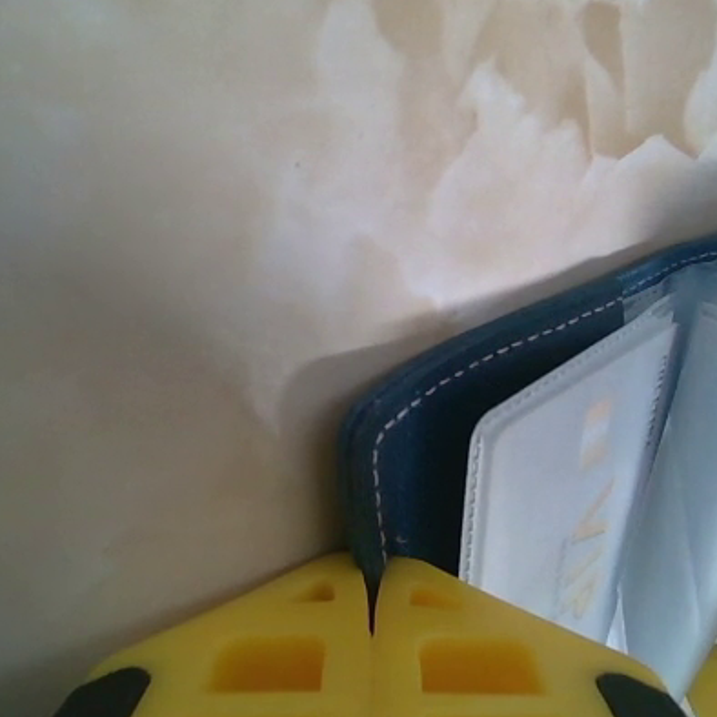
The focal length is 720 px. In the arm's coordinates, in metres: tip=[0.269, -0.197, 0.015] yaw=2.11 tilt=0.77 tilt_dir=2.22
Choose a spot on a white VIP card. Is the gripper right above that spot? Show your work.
White VIP card: pixel (557, 461)
Where the gripper would land: (357, 585)
Gap right in the image ≈ 0.028 m
Gap up in the image ≈ 0.012 m
Image right, in the arm's axes = (cos(yaw), sin(yaw)) = (cos(2.11), sin(2.11)) = (-0.513, 0.858)
Image up, in the arm's axes = (-sin(yaw), cos(yaw)) = (-0.858, -0.513)
Move = gap right × image right + gap up × image up = 0.028 × (-0.513, 0.858) + 0.012 × (-0.858, -0.513) = (-0.025, 0.018) m
Target = tip + move = (0.269, -0.197) + (-0.025, 0.018) = (0.244, -0.179) m
Length of the move = √((-0.025)² + 0.018²) = 0.031 m
Lined up (within 0.02 m)? 0.031 ≥ 0.02, so no
